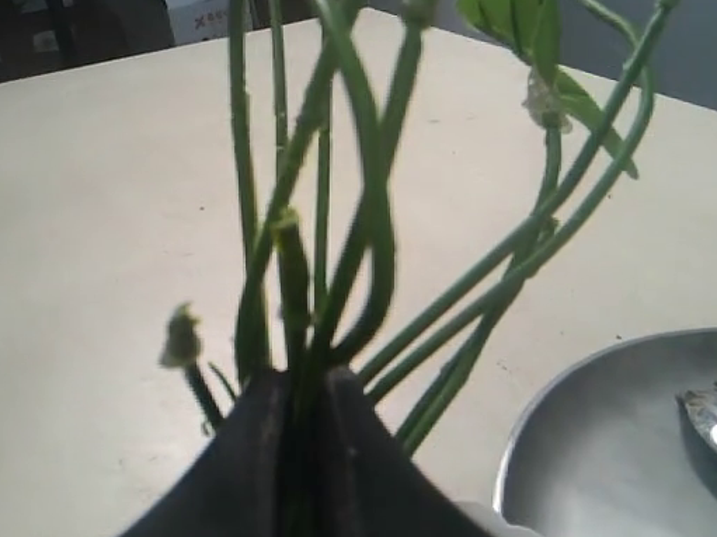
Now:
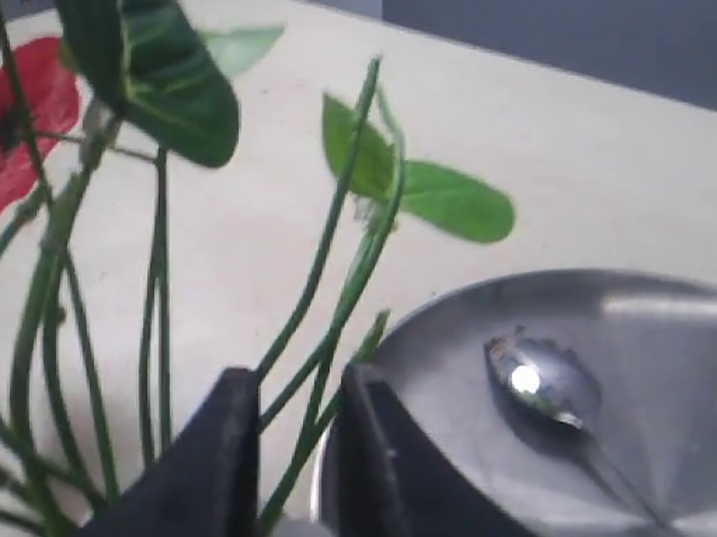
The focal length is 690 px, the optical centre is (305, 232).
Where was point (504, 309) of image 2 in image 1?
[702, 362]
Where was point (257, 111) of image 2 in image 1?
[429, 138]
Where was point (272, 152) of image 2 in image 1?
[445, 179]
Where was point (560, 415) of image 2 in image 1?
out of view
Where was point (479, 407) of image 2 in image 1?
[672, 460]
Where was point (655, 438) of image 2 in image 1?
out of view
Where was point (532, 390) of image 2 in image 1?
out of view
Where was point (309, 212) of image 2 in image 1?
[483, 240]
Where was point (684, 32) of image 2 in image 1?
out of view
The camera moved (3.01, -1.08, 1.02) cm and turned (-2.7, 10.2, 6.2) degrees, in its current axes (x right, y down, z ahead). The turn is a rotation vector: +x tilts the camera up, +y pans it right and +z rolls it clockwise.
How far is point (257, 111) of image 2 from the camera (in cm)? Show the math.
In image 1: (429, 138)
Lens distortion: small
Corrected for the turn = (429, 138) rotated by (2.7, -10.2, -6.2) degrees = (293, 100)
Shift in x = 293 − 257 = 36 px
Pixels from centre = 293 − 305 = -12 px
Depth = (focal length × move right − pixels from centre × move ahead) ÷ shift = (690 × 3.01 − (-12) × 1.02) ÷ 36 = (2076.9 − (-12.24)) ÷ 36 = 2089.14 ÷ 36 = 58.0 cm
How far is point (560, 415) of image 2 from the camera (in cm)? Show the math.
In image 1: out of view, so can't triangulate
Depth by eye ≈ 29.0 cm
